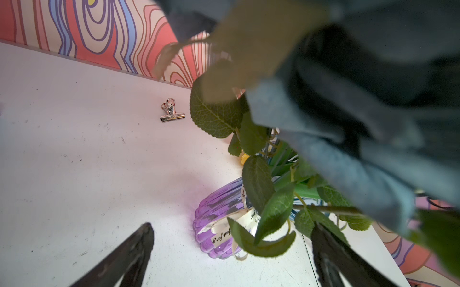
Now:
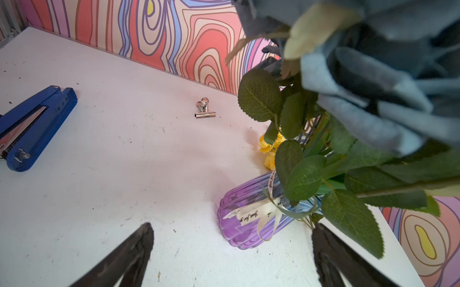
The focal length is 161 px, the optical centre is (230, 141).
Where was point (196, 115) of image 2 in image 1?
[162, 119]
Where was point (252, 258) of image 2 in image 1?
[234, 265]
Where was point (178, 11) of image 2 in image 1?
[127, 1]
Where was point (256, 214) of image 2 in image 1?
[229, 232]
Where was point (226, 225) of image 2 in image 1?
[203, 237]
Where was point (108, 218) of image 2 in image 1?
[55, 259]
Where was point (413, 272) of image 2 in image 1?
[379, 241]
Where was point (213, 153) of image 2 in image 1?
[184, 159]
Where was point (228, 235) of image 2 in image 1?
[206, 247]
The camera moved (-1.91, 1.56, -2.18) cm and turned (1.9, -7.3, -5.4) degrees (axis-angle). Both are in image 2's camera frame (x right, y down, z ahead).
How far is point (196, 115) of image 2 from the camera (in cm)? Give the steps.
In image 1: (162, 119)
Lens distortion: small
Without the rotation = (162, 119) rotated by (-1.9, 7.3, 5.4) degrees = (187, 120)
Shift in x = 187 - 196 = -9 px, too small to triangulate
Estimated depth ≈ 45.0 cm
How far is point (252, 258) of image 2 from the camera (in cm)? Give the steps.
In image 1: (234, 265)
Lens distortion: small, but non-square pixels can throw off triangulation
Estimated depth ≈ 31.6 cm
